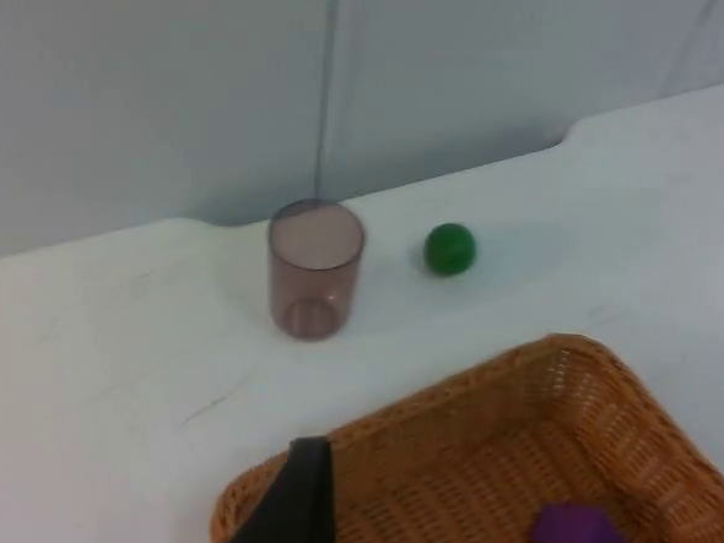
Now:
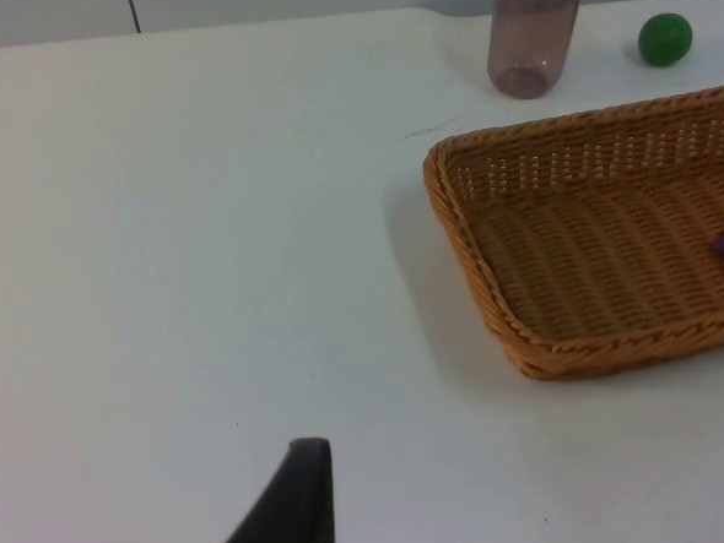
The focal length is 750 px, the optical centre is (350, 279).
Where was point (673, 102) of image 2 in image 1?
[471, 379]
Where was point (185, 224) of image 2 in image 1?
out of view
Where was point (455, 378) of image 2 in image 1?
out of view
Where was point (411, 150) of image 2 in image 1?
[196, 438]
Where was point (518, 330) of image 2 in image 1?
out of view
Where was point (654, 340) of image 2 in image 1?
out of view
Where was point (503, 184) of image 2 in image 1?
hidden
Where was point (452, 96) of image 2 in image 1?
[235, 346]
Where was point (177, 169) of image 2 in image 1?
out of view
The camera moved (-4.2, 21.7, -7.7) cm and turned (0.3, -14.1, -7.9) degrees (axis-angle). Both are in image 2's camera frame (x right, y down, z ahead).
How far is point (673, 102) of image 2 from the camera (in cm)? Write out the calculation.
Same point in image 1: (471, 379)
Lens distortion: small
Corrected for the turn = (471, 379) rotated by (-0.3, 14.1, 7.9) degrees = (655, 421)
Disparity in y = 421 − 102 = 319 px
Pixels from centre = 421 − 279 = 142 px
Depth = (focal length × move down − pixels from centre × move ahead) ÷ disparity = (750 × 21.7 − 142 × (-7.7)) ÷ 319 = (16275 − (-1093.4)) ÷ 319 = 17368.4 ÷ 319 = 54.4 cm
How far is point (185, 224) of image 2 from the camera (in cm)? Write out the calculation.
Same point in image 1: out of view, so can't triangulate
Depth ≈ 57.7 cm
